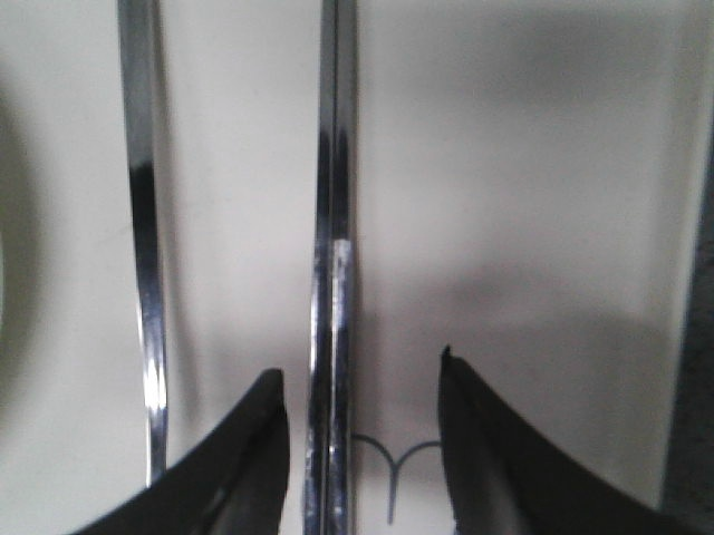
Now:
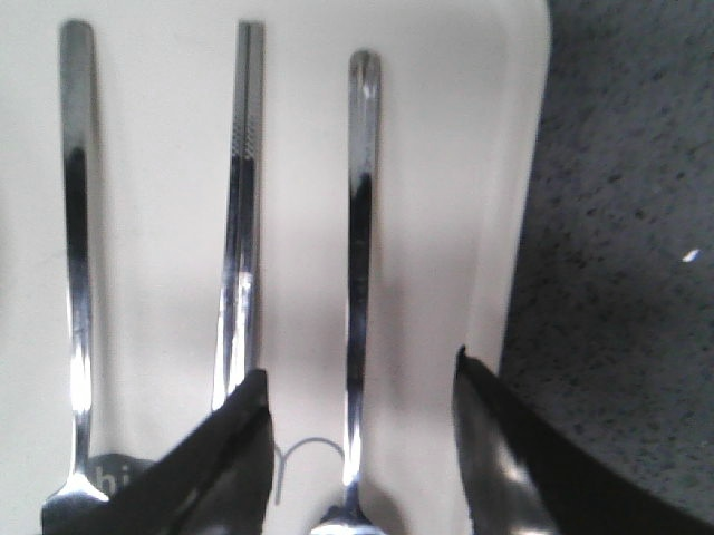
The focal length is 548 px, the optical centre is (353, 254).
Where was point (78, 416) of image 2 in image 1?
[153, 419]
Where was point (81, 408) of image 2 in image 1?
[156, 409]
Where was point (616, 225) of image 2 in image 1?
out of view
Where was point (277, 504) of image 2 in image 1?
[390, 523]
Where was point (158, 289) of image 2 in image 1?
[240, 265]
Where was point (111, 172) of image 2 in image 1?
[179, 128]
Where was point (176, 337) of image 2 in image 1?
[262, 321]
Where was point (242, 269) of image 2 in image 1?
[338, 235]
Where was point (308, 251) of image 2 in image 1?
[416, 211]
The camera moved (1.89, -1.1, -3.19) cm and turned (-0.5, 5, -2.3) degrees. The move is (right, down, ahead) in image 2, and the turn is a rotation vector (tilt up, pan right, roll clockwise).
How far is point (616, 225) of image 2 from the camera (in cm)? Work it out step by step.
Match in image 1: out of view, so can't triangulate
Depth by eye ≈ 17.7 cm
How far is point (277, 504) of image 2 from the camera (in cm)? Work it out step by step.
Match in image 1: (390, 523)
Lens distortion: small
Corrected for the turn = (390, 523) rotated by (0.5, -5, 2.3) degrees = (331, 517)
Shift in x = 331 − 277 = 54 px
Pixels from centre = 331 − 353 = -22 px
Depth = (focal length × move right − pixels from centre × move ahead) ÷ shift = (548 × 1.89 − (-22) × (-3.19)) ÷ 54 = (1035.72 − 70.18) ÷ 54 = 965.54 ÷ 54 = 17.9 cm
